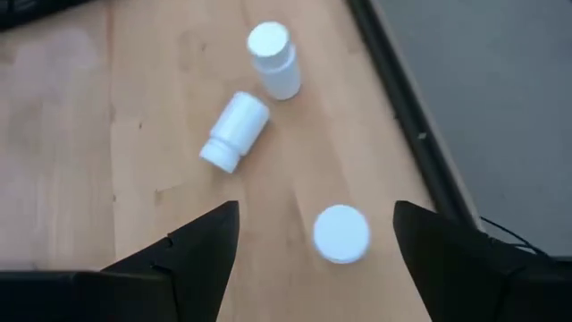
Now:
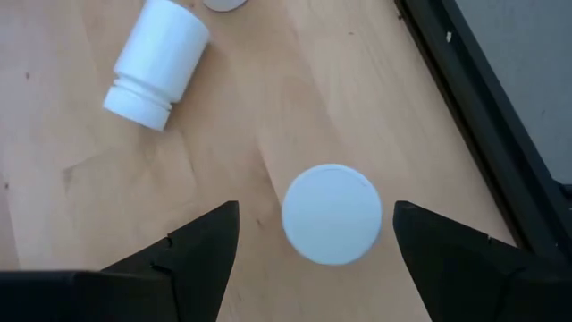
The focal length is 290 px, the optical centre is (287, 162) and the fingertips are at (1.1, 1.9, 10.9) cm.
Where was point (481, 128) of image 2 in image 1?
[437, 193]
